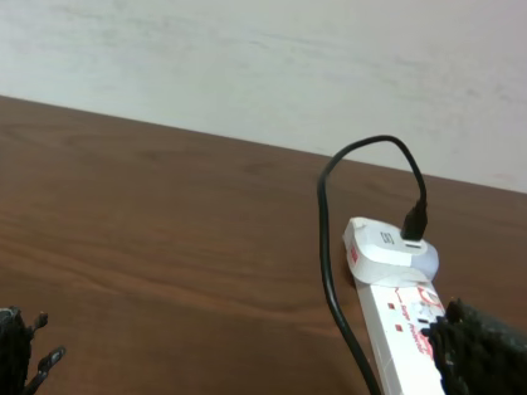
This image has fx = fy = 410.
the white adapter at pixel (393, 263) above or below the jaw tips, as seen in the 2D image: Above
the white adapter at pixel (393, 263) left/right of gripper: Right
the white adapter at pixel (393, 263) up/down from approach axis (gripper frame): Down: 0.123 m
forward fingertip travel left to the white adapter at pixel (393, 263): 0.219 m
